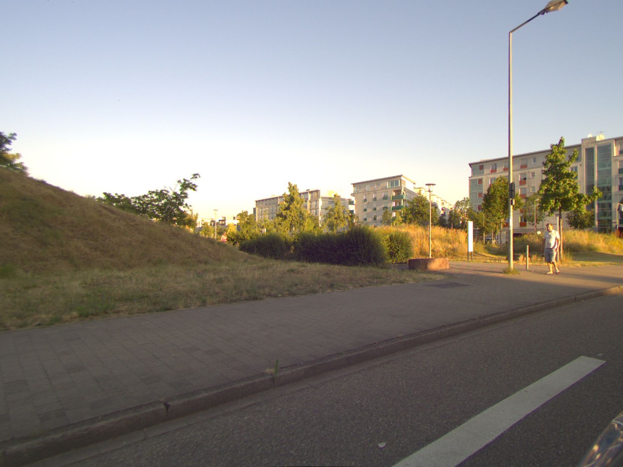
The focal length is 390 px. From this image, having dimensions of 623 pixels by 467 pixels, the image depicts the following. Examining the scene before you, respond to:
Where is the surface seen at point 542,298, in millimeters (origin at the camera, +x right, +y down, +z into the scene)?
(4754, 1293, 7930)

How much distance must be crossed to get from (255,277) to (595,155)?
8381 centimetres

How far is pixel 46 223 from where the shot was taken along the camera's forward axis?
1411 centimetres

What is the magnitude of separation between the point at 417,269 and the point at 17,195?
15362mm

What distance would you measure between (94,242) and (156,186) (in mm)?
10639

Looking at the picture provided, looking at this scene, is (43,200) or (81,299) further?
(43,200)

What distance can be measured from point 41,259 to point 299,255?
1055 centimetres

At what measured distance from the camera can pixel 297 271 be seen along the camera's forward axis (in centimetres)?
1176

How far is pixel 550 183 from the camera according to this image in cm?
1891

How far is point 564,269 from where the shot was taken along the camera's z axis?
48.1 ft

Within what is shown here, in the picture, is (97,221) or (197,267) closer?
(197,267)

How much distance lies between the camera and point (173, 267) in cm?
1297

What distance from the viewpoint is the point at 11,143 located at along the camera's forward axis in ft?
70.6

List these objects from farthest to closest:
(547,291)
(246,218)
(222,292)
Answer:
(246,218) > (547,291) > (222,292)

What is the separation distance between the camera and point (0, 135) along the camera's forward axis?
2079 cm

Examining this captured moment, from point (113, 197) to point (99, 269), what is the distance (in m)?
17.1

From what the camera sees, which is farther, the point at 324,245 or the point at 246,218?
the point at 246,218

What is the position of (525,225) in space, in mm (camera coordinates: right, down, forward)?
(44072, -1549, 79084)

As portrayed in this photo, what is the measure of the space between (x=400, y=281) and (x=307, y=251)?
334 inches

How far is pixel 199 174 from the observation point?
20.3 m

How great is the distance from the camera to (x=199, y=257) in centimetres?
1588

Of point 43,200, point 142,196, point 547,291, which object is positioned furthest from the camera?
point 142,196

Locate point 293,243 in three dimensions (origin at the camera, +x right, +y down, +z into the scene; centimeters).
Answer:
(-99, 54, 2119)
